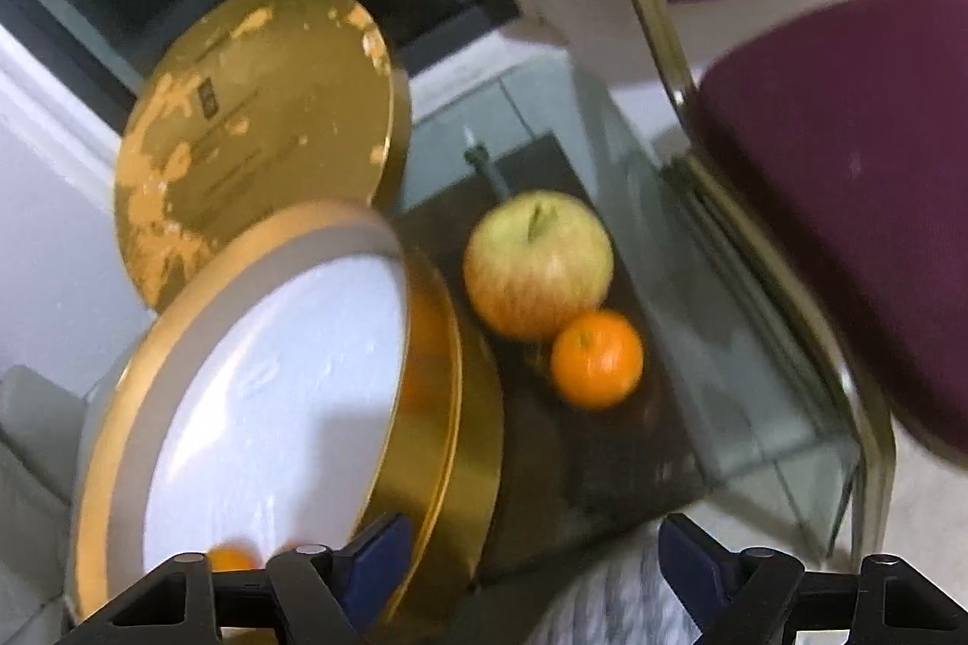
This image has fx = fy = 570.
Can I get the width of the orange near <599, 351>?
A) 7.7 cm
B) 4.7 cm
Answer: B) 4.7 cm
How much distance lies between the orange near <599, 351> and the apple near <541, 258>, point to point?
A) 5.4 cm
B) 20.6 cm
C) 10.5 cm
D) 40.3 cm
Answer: A) 5.4 cm
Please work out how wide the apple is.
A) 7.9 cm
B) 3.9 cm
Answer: A) 7.9 cm
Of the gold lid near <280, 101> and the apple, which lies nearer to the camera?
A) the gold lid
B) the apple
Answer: B) the apple
